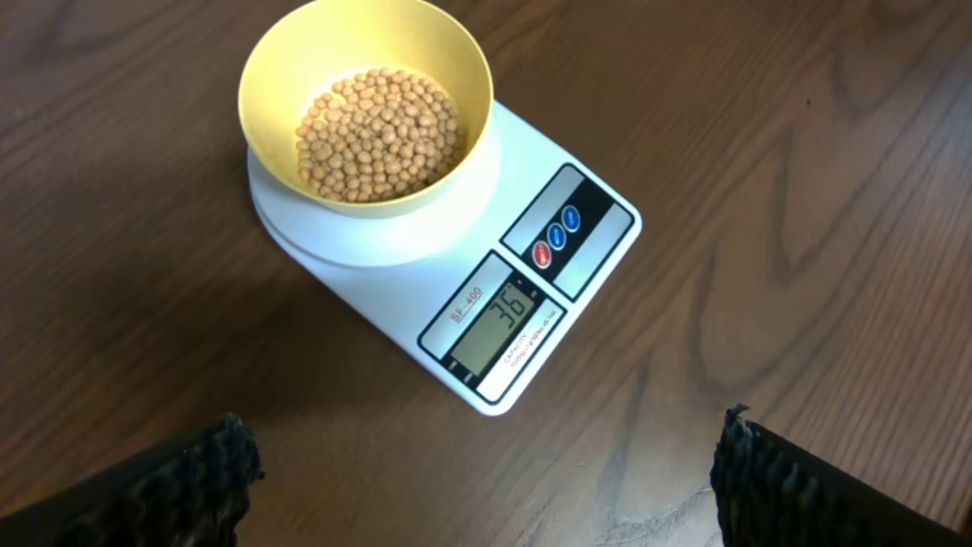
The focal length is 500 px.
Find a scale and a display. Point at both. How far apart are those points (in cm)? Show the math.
Scale: pixel (474, 274), depth ≈ 27.5 cm
Display: pixel (508, 310), depth ≈ 27.4 cm
Offset in the image plane ≈ 2.7 cm
Depth offset = 27.5 − 27.4 = 0.1 cm
Straight-line distance = √(offset in the image plane² + depth offset²) = √(2.7² + 0.1²) = 2.7 cm
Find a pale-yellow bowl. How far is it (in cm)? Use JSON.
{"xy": [339, 37], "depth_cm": 26.3}
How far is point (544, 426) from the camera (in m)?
0.275
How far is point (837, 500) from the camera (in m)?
0.068
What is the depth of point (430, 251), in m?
0.264
